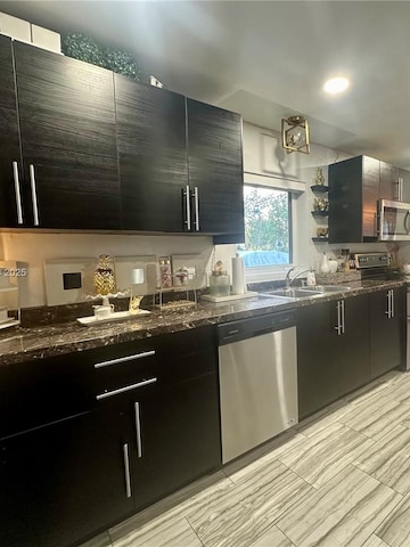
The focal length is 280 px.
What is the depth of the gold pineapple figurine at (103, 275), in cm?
161.2
